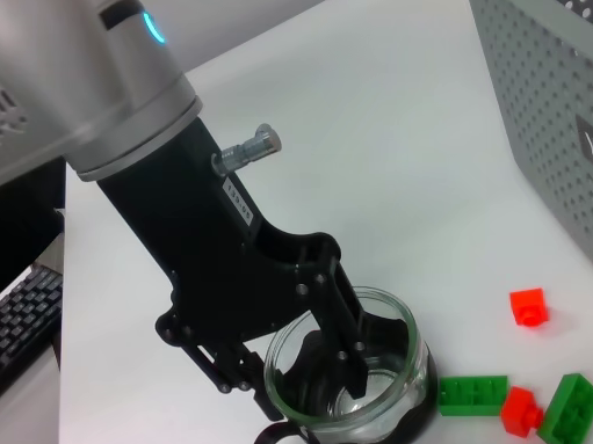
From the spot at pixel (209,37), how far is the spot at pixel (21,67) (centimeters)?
55.1 cm

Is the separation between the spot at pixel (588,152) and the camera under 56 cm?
Yes

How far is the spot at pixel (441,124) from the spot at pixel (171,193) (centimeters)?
28.3 cm

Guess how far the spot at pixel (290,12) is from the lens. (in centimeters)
74.1 cm

